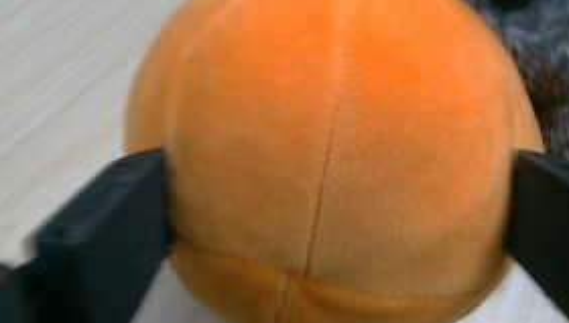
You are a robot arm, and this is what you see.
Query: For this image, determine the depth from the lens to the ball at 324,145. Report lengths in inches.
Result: about 3.1 in
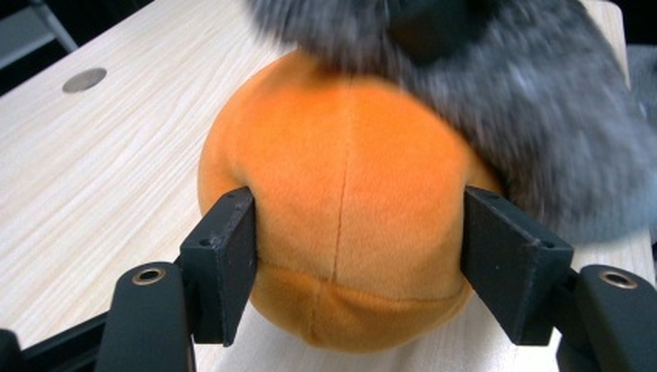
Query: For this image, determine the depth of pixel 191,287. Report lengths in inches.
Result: about 2.5 in
